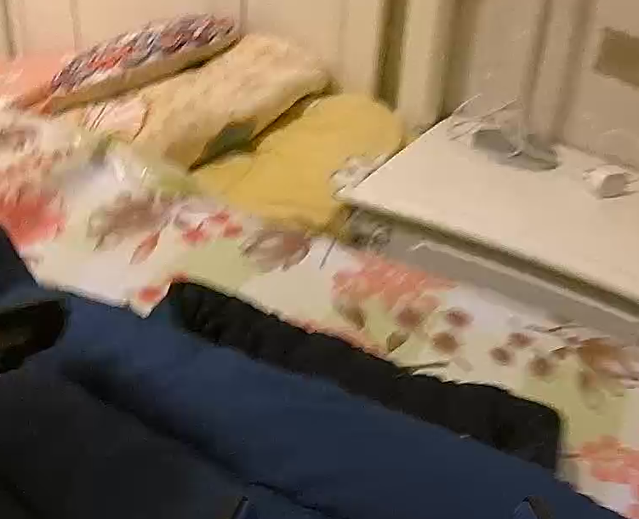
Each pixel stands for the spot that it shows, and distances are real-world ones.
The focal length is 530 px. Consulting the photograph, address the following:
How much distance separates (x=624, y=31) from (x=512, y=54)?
0.677 feet

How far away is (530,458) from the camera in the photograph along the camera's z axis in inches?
7.19

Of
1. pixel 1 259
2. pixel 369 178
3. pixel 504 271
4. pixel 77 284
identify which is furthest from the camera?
pixel 369 178

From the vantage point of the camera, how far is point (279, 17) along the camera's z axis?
3.292 ft

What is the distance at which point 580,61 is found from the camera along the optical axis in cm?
78.8

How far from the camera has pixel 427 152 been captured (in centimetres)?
81.4

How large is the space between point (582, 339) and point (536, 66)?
2.337ft

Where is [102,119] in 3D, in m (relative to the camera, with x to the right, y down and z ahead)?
(-0.351, -0.241, 0.789)

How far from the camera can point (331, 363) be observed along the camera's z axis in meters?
0.233

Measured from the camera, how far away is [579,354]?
261 mm

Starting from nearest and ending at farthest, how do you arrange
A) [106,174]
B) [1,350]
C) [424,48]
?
1. [1,350]
2. [106,174]
3. [424,48]

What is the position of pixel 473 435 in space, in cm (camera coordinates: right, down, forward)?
(6.2, 7.0, 19.8)

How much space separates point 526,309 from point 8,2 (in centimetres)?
186.1

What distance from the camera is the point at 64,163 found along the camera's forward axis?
1.367 ft

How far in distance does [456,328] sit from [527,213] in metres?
0.452

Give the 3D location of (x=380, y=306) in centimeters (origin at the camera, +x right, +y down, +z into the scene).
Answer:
(3.4, 2.6, 29.2)

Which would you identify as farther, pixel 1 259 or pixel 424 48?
pixel 424 48

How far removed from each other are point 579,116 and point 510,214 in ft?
1.098

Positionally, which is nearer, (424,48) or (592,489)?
(592,489)

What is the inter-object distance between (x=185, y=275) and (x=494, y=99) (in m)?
0.777

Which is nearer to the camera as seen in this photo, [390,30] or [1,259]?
[1,259]

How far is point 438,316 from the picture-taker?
0.285 metres

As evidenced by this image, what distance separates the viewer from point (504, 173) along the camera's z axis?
0.760m
